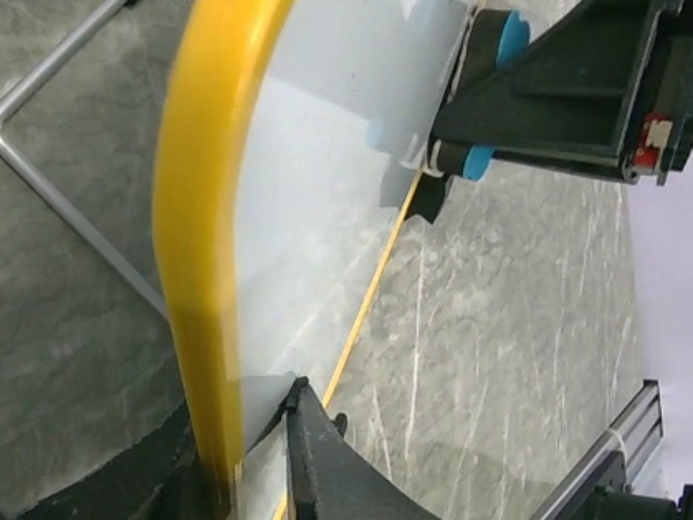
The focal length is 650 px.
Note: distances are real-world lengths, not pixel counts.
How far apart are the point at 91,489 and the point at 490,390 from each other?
1.243 ft

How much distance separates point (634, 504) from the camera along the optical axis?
21.33 inches

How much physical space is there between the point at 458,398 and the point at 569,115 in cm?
18.9

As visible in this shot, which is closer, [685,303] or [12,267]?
[12,267]

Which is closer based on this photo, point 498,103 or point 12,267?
point 12,267

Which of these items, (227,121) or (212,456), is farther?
(212,456)

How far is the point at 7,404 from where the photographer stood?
176 millimetres

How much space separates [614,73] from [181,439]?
0.754 ft

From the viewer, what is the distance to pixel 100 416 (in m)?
0.200

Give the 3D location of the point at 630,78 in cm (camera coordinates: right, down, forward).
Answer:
(10.3, -6.5, 25.3)

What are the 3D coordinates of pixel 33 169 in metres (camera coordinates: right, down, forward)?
(-0.095, -0.028, 0.190)

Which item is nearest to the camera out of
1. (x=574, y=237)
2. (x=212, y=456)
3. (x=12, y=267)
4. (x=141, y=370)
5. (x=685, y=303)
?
(x=212, y=456)

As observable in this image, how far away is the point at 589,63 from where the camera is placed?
270 mm

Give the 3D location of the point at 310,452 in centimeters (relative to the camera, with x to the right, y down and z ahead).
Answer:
(-0.6, 3.0, 9.8)

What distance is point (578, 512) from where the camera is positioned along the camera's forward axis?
534mm

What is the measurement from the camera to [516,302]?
0.477 m

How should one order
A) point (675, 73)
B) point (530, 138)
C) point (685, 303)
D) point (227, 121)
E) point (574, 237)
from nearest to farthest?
point (227, 121)
point (675, 73)
point (530, 138)
point (574, 237)
point (685, 303)

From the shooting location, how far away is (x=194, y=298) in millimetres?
75

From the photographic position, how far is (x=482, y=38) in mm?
294

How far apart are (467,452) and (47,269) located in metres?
0.292

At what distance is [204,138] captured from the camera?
0.228ft

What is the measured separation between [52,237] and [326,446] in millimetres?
132

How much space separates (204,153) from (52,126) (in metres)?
0.151
